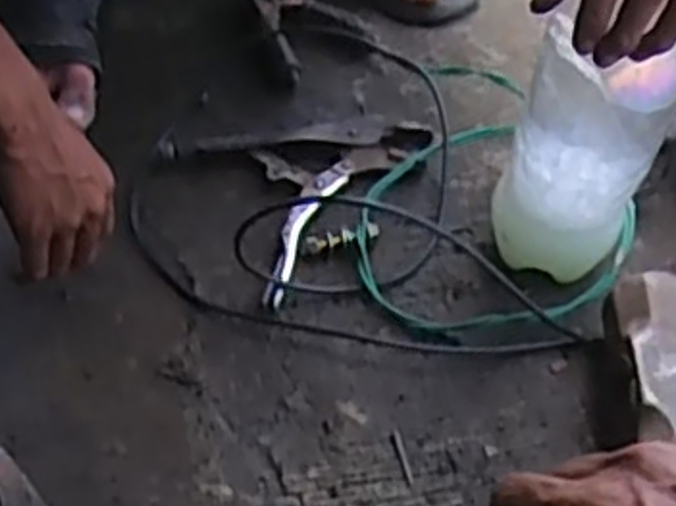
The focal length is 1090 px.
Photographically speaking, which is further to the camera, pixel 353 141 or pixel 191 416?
pixel 353 141

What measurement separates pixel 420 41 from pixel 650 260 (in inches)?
11.35

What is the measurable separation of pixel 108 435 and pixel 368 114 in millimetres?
333

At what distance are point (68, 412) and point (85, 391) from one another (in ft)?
0.059

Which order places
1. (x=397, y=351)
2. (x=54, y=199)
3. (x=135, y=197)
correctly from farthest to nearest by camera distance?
(x=135, y=197) → (x=397, y=351) → (x=54, y=199)

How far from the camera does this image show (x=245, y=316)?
756 mm

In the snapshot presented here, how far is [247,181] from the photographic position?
822mm

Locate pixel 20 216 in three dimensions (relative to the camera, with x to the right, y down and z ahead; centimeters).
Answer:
(-19.1, -2.2, 66.2)

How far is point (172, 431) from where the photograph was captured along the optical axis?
2.269ft

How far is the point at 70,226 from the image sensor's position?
688 millimetres

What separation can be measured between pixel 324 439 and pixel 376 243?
0.528 feet

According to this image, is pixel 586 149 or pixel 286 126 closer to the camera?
pixel 586 149

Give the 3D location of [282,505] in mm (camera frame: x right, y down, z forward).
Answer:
(-34, 154, 659)

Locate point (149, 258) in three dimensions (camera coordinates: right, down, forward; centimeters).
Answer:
(-13.5, 0.4, 78.2)

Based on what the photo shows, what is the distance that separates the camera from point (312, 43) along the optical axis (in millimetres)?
908

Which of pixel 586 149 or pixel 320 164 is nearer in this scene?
pixel 586 149

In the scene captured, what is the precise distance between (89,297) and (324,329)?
16.5 cm

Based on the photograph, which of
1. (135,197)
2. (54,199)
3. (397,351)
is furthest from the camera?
(135,197)

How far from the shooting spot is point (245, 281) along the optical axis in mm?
766

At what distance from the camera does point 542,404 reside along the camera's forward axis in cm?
70.8

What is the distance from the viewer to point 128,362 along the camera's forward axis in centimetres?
72.6

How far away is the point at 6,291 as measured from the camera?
75.7 centimetres

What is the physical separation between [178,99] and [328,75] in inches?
4.86
